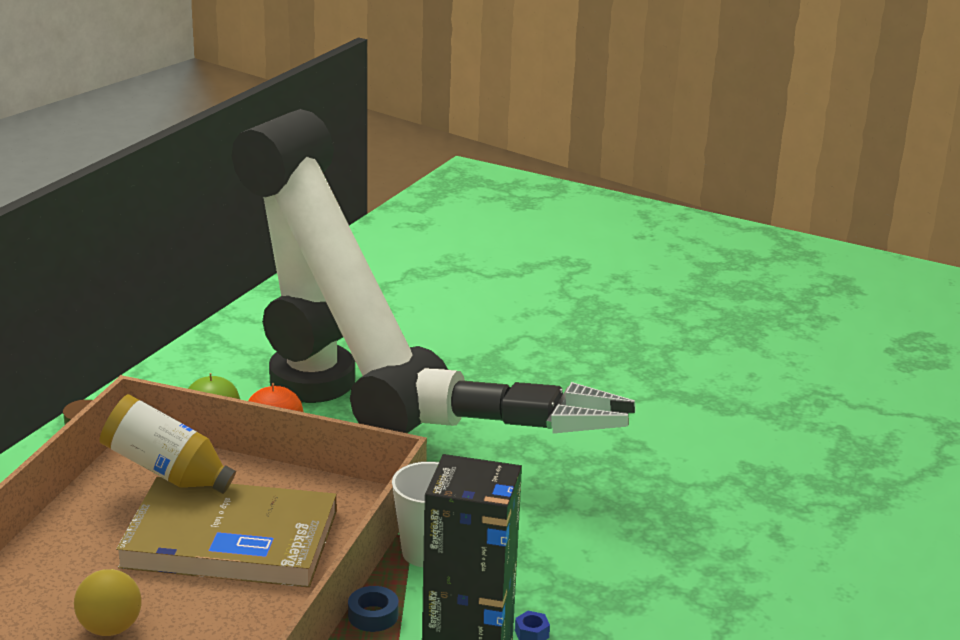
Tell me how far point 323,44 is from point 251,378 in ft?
12.537

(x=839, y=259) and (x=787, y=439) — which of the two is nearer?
(x=787, y=439)

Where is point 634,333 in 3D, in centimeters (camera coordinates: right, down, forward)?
(22.0, 1.9, 219.8)

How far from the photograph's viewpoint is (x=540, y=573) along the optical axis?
1688mm

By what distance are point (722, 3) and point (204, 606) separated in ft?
11.303

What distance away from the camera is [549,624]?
1.584 meters

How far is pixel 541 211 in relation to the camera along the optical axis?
2.578m

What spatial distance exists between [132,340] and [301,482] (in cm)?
65.8

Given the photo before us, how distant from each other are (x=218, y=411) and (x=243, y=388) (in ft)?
0.537

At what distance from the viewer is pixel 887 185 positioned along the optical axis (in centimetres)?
454.4

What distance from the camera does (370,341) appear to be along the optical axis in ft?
6.017

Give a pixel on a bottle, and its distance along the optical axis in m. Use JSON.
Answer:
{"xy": [164, 446], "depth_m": 1.724}

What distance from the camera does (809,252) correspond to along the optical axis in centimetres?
246.6

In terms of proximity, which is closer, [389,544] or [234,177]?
[389,544]

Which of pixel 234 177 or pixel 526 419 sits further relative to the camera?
pixel 234 177

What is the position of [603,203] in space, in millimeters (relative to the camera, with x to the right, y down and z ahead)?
(210, -198, 2617)

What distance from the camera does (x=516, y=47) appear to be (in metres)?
5.175

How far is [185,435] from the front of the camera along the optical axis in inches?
68.32
